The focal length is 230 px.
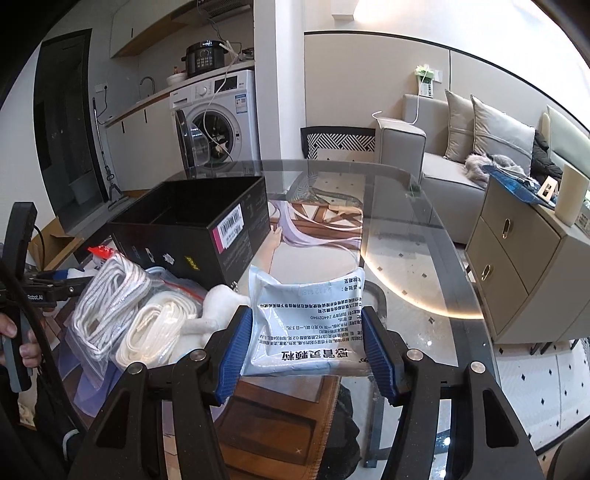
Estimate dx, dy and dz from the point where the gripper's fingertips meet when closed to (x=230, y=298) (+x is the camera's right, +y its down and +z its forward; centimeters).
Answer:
(-6.2, -0.2, 4.5)

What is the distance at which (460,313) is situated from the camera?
0.18 metres

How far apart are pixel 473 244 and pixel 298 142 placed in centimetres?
123.8

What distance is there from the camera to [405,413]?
4.8cm

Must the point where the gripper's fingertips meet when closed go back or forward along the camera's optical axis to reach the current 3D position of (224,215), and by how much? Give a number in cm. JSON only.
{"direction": "forward", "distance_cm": 5.3}

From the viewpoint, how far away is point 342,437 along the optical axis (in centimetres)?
10.9

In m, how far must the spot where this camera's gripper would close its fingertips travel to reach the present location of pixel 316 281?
0.09

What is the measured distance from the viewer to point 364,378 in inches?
5.55

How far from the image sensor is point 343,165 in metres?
0.56

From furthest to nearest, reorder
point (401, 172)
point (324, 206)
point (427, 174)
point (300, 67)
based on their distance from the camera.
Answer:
point (300, 67) > point (427, 174) > point (401, 172) > point (324, 206)

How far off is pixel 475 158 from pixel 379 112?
81.4 cm

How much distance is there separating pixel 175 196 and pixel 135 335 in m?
0.23

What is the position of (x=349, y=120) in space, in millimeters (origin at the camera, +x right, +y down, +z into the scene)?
(310, -978, 1409)

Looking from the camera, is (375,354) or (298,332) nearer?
(375,354)

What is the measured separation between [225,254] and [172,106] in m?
1.51

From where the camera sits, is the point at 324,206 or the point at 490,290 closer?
the point at 324,206

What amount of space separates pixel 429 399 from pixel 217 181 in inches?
11.69

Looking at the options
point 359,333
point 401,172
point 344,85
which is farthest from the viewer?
point 344,85

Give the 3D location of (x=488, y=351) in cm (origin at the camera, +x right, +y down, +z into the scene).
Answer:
(16.7, 8.7, 14.3)

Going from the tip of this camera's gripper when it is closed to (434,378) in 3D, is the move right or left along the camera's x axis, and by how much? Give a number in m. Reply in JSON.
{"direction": "right", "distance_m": 0.041}

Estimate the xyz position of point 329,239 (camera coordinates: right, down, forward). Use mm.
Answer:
(28, -19, 273)

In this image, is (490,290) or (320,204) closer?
(320,204)

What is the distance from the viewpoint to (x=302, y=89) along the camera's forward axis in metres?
1.29

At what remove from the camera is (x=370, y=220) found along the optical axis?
1.047 ft

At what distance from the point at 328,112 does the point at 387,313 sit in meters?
1.65

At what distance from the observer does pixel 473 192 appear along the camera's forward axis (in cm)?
75.8

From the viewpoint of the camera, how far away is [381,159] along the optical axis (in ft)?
2.75
